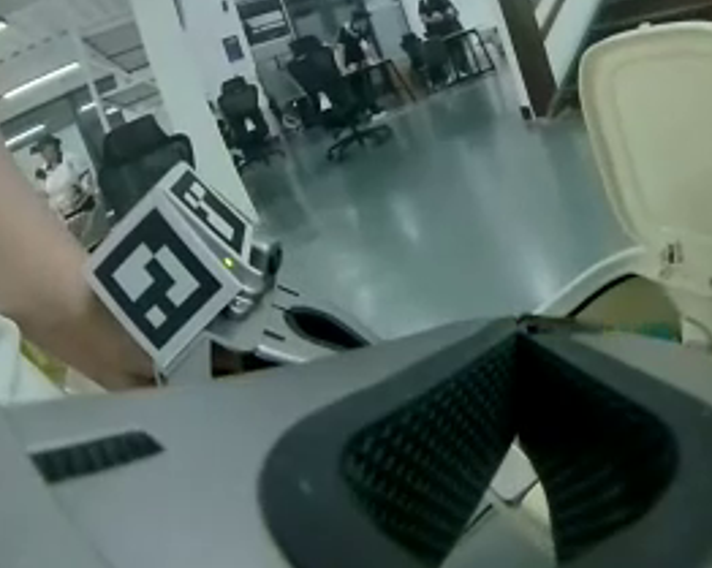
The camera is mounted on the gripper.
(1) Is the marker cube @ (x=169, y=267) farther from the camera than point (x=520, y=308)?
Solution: No.
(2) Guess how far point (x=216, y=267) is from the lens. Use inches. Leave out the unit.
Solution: 8.3
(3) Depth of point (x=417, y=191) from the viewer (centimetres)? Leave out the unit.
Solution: 233.1
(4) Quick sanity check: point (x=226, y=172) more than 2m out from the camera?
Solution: Yes.
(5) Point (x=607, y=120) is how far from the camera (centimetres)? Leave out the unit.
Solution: 31.3
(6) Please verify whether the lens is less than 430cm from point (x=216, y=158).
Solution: Yes.
